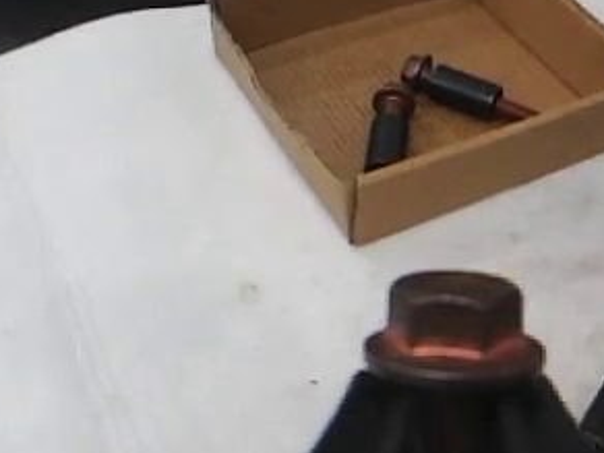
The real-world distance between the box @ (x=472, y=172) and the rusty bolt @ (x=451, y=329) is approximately 0.32 m.
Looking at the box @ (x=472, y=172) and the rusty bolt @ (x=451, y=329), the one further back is the box.
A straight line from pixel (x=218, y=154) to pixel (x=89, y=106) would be 0.07 m long.
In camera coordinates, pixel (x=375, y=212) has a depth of 0.41 m.
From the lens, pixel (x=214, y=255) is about 0.43 m away.
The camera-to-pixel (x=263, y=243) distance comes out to 0.43 m.
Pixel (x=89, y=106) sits 0.49 m from the camera.
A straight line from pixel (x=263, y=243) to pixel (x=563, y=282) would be 0.13 m long.
